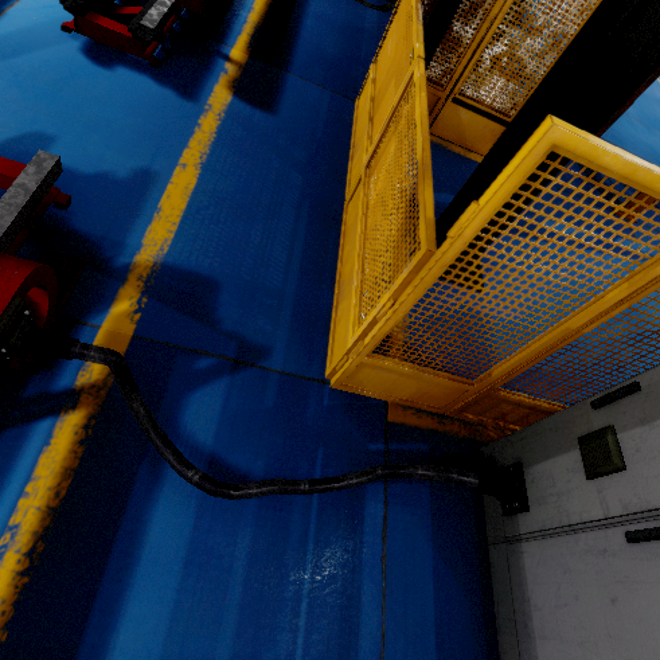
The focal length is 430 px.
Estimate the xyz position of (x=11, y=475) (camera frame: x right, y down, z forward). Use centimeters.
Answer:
(-168, 77, 232)

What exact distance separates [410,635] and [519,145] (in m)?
3.50

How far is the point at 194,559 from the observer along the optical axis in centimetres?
239

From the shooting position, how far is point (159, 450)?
256 centimetres

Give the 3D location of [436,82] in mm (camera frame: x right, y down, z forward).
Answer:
(1313, -3045, 5287)

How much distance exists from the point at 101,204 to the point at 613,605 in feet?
13.5

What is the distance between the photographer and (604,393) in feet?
7.91

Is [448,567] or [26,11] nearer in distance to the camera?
[448,567]

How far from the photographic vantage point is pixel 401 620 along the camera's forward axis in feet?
8.47

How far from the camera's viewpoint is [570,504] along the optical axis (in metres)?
2.43

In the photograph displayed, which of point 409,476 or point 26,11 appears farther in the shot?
point 26,11

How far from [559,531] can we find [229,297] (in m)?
2.70

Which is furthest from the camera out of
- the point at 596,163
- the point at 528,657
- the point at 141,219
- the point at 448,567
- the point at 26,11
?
the point at 26,11

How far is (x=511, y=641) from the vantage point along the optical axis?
102 inches

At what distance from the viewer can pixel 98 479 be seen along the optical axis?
2.44 meters

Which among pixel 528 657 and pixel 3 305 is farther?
pixel 528 657

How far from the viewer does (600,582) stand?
214cm

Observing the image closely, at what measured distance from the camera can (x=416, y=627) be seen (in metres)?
2.59

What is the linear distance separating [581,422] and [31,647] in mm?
3048

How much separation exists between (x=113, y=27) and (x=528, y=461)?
5247 millimetres

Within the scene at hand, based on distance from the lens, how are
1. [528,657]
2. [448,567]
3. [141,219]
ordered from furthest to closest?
1. [141,219]
2. [448,567]
3. [528,657]

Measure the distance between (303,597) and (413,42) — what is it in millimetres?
4027

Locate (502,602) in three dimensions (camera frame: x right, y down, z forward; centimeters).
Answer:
(112, 177, 275)
